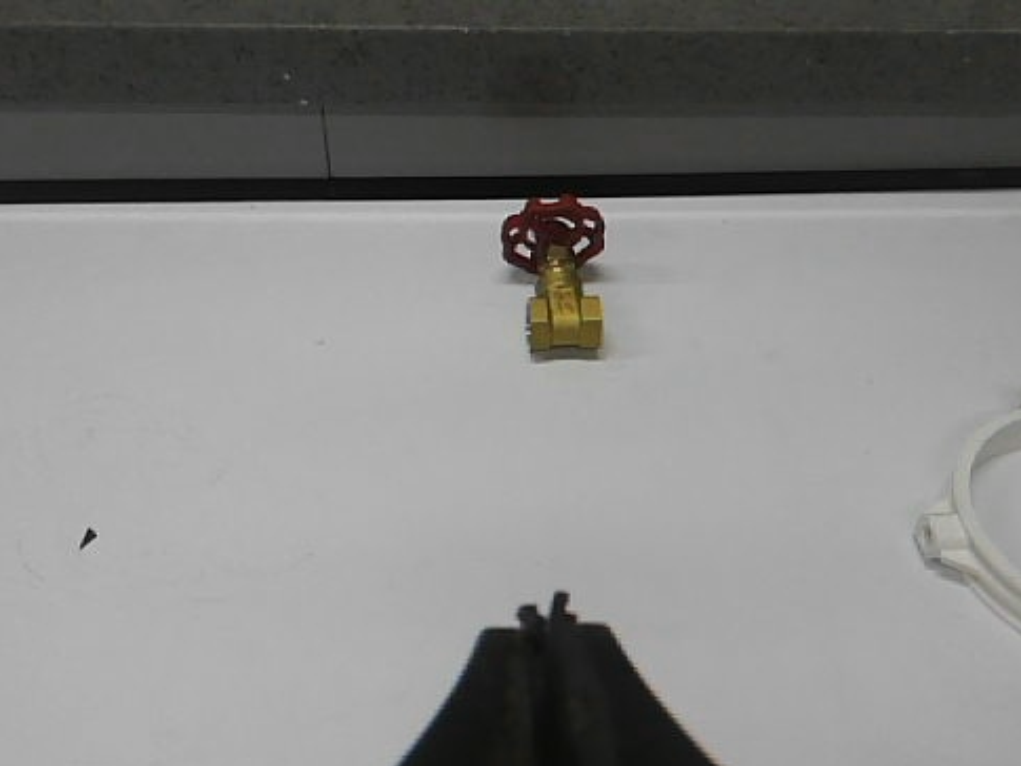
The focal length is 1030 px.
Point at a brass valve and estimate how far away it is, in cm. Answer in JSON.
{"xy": [552, 236], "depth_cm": 50.3}
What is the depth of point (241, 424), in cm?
44.9
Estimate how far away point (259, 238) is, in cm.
54.1
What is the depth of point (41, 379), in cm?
46.3
